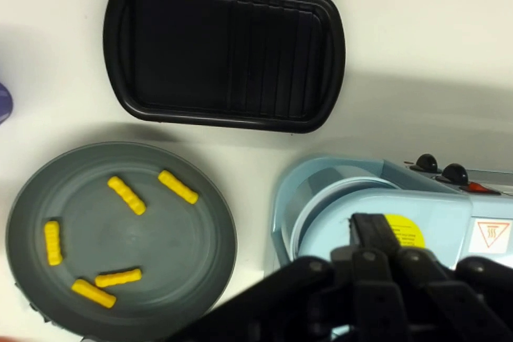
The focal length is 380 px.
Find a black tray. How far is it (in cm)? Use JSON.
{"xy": [229, 63], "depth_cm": 44.3}
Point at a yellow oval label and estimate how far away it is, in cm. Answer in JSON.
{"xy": [409, 235], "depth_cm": 31.1}
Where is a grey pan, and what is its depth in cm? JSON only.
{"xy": [174, 240], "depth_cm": 49.1}
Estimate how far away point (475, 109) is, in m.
0.51
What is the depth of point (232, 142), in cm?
47.2
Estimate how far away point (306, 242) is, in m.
0.30
